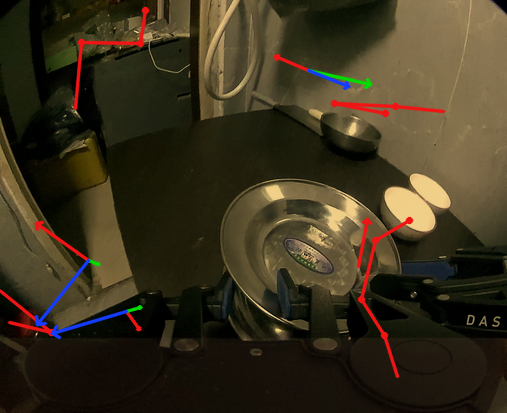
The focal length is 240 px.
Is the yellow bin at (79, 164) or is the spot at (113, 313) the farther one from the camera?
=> yellow bin at (79, 164)
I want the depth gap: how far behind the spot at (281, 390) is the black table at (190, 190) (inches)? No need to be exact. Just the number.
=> 11
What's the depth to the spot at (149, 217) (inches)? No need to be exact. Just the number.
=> 11
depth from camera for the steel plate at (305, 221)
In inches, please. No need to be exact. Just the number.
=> 9
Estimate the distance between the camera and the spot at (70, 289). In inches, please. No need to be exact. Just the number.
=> 31
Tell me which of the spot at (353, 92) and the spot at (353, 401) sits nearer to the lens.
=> spot at (353, 401)
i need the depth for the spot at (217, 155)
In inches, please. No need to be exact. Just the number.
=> 15
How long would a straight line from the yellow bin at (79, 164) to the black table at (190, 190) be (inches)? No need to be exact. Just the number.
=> 56
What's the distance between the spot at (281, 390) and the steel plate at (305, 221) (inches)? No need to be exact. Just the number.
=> 7
